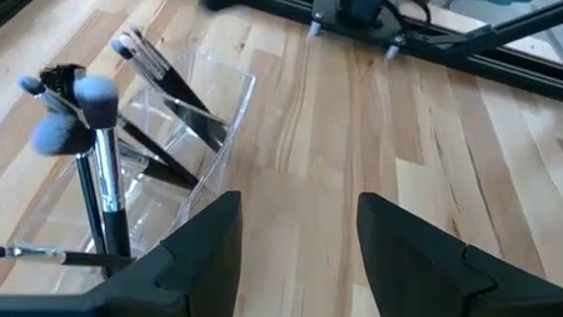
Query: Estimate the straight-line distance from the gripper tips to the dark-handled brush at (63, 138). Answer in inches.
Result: The gap from the gripper tips to the dark-handled brush at (63, 138) is around 5.4 in.
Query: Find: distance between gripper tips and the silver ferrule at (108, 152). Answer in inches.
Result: Distance from the fingertips to the silver ferrule at (108, 152): 5.3 in.
